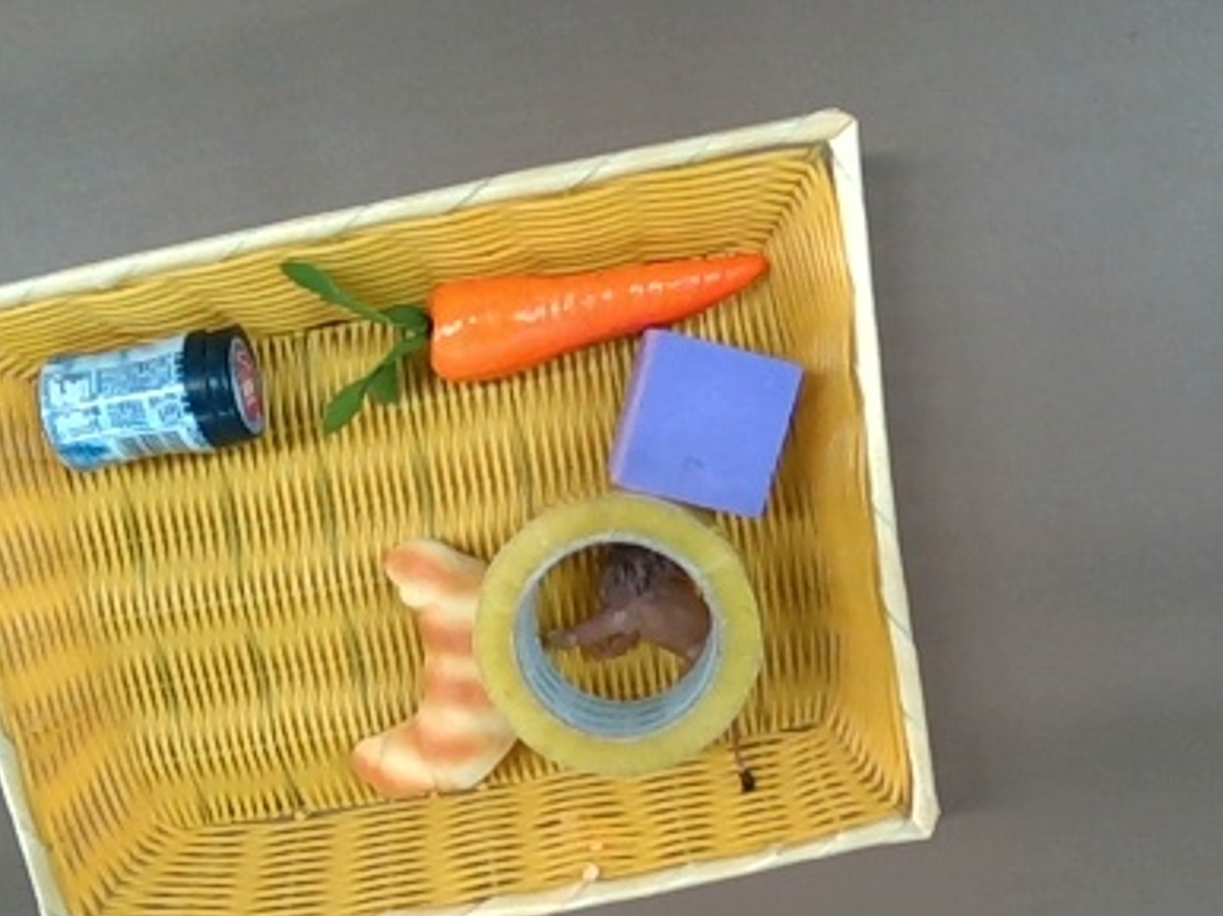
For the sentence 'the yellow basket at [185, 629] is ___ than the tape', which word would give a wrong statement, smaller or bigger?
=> smaller
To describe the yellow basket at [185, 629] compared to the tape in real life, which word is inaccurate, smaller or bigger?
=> smaller
